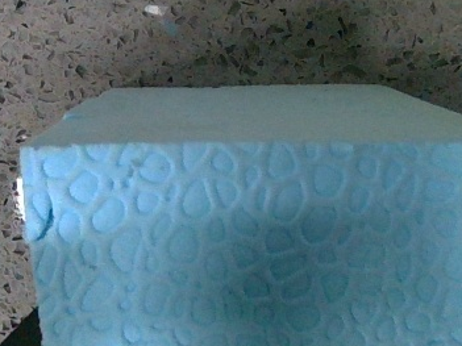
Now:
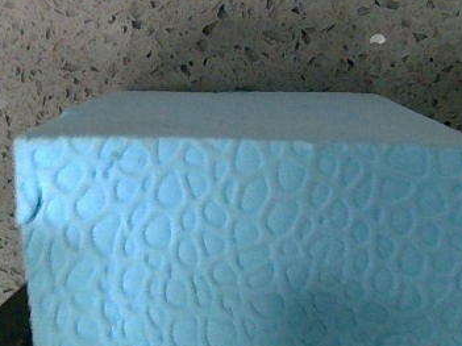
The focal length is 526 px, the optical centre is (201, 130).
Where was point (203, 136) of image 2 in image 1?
moved
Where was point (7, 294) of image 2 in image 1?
on the gripper
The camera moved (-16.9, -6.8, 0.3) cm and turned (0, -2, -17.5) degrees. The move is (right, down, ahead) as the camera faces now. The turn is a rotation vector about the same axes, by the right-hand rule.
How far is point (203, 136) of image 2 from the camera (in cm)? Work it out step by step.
Match in image 1: it moved, so can't triangulate
Depth by eye ~ 6.0 cm
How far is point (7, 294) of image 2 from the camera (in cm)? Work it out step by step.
Match in image 1: it moves with the camera, so can't triangulate
Depth by eye ~ 9.3 cm
